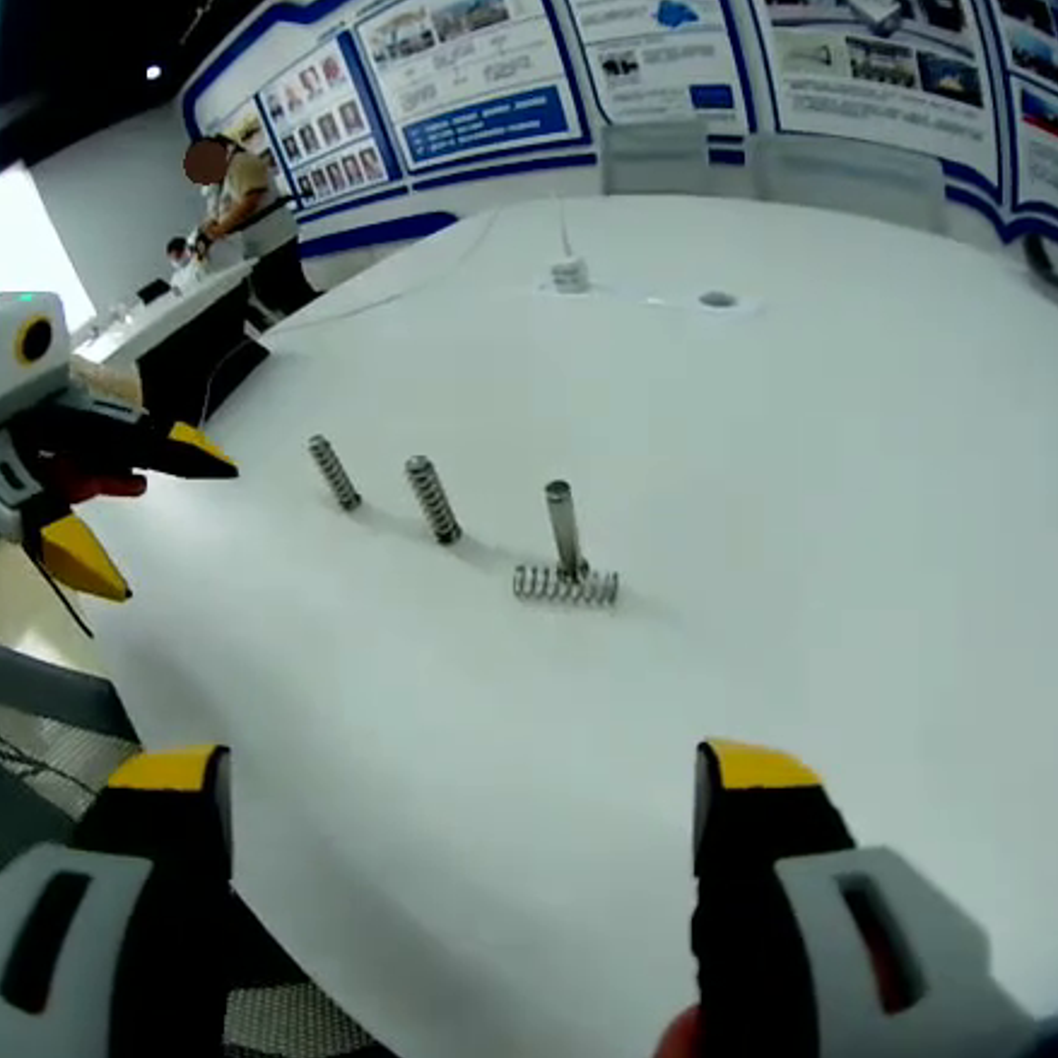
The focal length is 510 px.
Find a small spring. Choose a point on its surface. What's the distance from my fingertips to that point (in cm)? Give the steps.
Where the fingertips would meet: at (480, 744), depth ~ 12.5 cm
Small spring: at (538, 584), depth ~ 25.8 cm
Forward = object depth - fingertip depth = 25.8 - 12.5 = 13.3 cm
Right of the fingertips ~ 3.4 cm
Down from the fingertips ~ -2.5 cm
Distance = sqrt(forward**2 + right**2 + down**2) = sqrt(13.3**2 + 3.4**2 + (-2.5)**2) = 14.0 cm
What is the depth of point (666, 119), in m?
1.49
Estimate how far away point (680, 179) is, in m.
1.47
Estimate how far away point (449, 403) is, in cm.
42.0
